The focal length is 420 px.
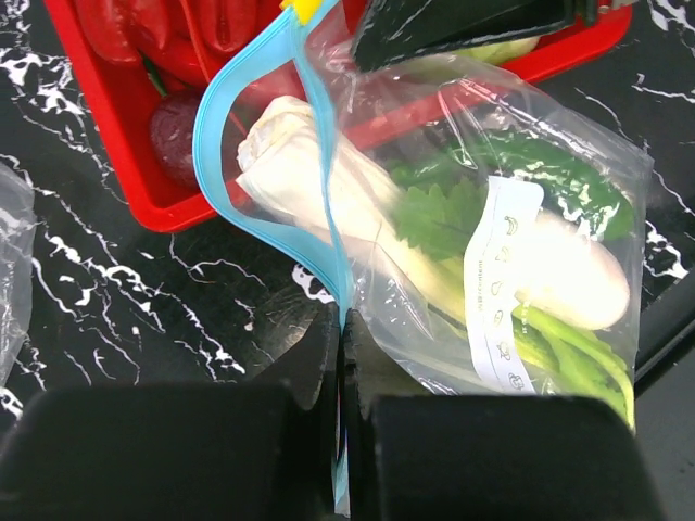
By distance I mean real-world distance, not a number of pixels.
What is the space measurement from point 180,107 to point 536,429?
259 mm

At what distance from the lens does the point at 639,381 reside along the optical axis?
1.006ft

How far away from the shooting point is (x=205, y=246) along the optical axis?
320 millimetres

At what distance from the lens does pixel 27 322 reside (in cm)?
32.9

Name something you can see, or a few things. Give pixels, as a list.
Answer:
- white radish (570,276)
- teal zipper (209,136)
- white label (503,284)
- white leek stalk (310,185)

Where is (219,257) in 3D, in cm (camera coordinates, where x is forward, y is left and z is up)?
(31.9, 9.8, 0.5)

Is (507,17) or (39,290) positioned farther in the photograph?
(39,290)

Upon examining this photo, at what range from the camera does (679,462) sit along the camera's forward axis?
0.30m

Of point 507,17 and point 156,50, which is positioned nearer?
point 507,17

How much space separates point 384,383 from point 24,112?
0.38 metres

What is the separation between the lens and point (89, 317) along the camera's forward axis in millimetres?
329

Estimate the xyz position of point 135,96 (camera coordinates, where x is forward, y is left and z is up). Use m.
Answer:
(0.254, 0.129, 0.102)

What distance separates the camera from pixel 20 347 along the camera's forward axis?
1.081 feet

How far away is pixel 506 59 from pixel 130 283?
301 mm

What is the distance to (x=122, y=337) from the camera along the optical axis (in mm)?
328

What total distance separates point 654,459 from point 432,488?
1.212ft

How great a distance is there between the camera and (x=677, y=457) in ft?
0.99

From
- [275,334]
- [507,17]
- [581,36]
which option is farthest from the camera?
[275,334]
